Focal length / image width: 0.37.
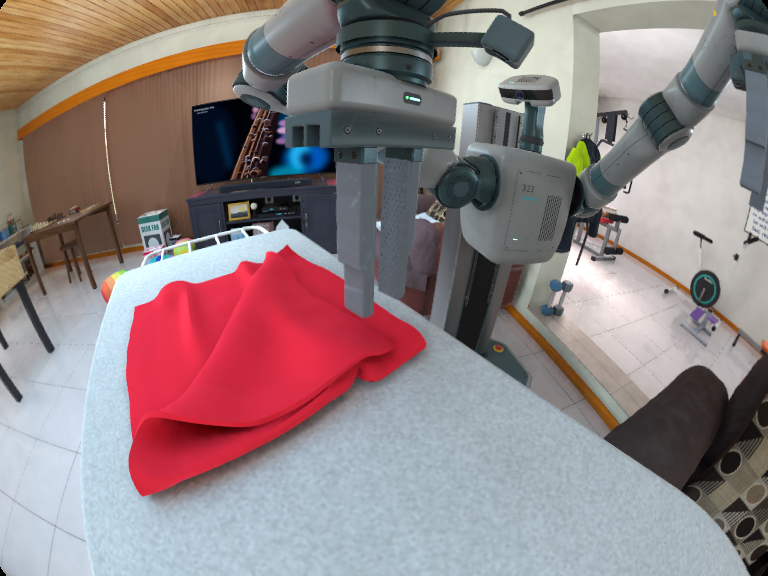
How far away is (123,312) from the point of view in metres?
0.27

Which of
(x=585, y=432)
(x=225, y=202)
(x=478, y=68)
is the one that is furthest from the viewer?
(x=225, y=202)

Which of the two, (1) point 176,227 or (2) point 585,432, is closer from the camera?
(2) point 585,432

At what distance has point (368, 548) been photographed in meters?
0.11

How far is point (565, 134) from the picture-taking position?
1.19 metres

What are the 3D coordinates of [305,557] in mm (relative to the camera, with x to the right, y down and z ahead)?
(-43, 147, 102)

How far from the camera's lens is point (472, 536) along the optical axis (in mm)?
116

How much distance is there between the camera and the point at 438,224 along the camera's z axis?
4.843 feet

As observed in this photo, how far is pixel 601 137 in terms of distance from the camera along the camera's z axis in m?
3.55

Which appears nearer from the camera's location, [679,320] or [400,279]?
[400,279]

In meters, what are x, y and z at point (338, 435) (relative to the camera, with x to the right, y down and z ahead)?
(-0.032, 0.103, 0.180)

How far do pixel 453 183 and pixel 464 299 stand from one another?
19.81 inches

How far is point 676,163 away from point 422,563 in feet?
16.77

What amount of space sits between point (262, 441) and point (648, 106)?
2.350 ft

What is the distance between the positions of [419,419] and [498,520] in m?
0.10

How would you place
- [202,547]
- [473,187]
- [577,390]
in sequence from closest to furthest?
[202,547], [473,187], [577,390]

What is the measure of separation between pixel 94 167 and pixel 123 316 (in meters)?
3.74

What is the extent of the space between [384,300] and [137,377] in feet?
0.93

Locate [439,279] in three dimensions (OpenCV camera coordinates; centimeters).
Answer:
(19.8, -3.0, 100.8)

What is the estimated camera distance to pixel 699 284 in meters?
1.93

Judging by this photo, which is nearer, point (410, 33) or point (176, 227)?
point (410, 33)

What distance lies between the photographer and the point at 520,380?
101.6cm

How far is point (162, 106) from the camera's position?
194.4cm
